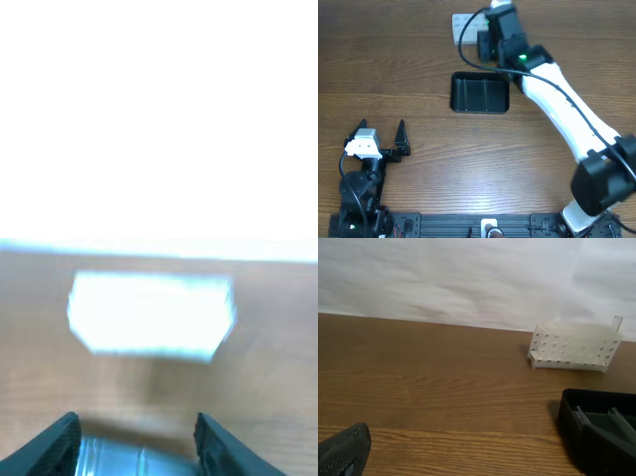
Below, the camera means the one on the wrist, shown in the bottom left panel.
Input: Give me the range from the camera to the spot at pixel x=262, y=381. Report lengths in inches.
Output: The depth of the spot at pixel x=262, y=381 is 11.0in.
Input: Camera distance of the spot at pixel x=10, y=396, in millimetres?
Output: The estimated depth of the spot at pixel x=10, y=396 from the camera is 281mm.
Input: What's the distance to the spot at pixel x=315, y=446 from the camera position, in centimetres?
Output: The spot at pixel x=315, y=446 appears at a camera distance of 25.6cm.
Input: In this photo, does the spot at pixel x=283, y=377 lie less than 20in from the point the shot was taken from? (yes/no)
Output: yes
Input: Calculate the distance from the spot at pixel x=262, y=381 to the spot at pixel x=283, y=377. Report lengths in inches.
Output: The distance separating the spot at pixel x=262, y=381 and the spot at pixel x=283, y=377 is roughly 1.0in.
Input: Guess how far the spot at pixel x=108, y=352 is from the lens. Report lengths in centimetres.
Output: Relative to the camera, the spot at pixel x=108, y=352 sits at a depth of 29.3cm.
